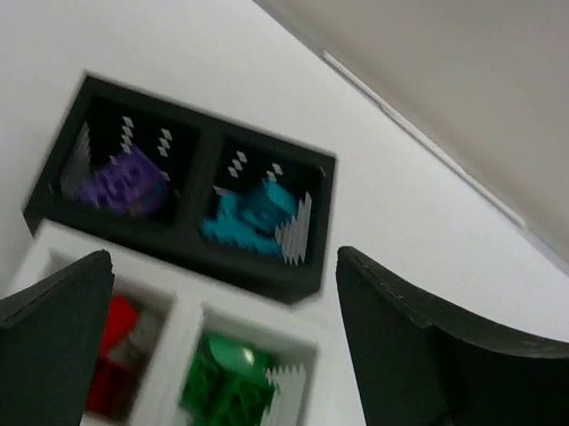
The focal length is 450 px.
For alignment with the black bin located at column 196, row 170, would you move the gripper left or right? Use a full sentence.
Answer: The black bin located at column 196, row 170 lies to the gripper's left.
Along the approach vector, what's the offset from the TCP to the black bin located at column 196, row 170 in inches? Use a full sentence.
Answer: The approach-axis offset between the TCP and the black bin located at column 196, row 170 is 4.8 inches.
